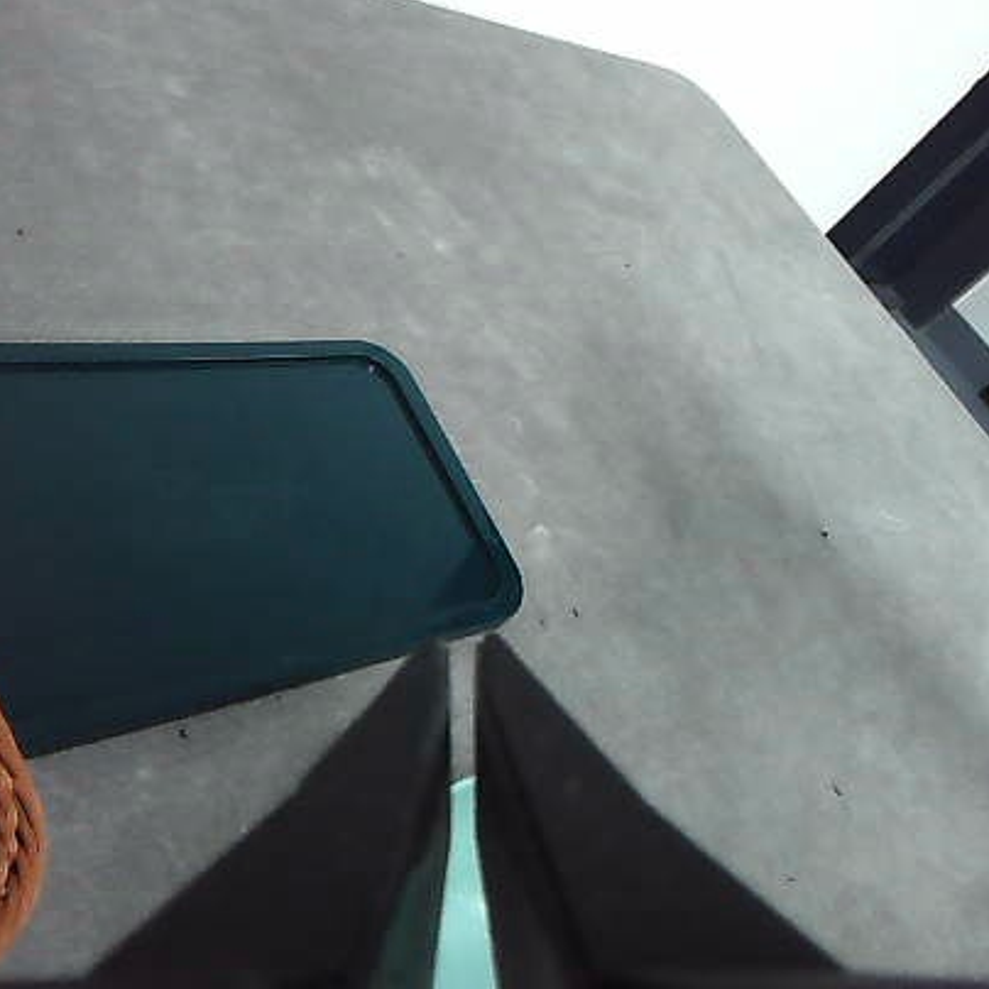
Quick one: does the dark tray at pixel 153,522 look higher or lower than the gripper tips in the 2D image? higher
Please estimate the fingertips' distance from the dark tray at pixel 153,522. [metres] 0.324
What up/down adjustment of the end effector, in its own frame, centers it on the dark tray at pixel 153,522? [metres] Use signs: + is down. 0.120
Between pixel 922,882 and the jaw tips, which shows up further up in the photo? the jaw tips
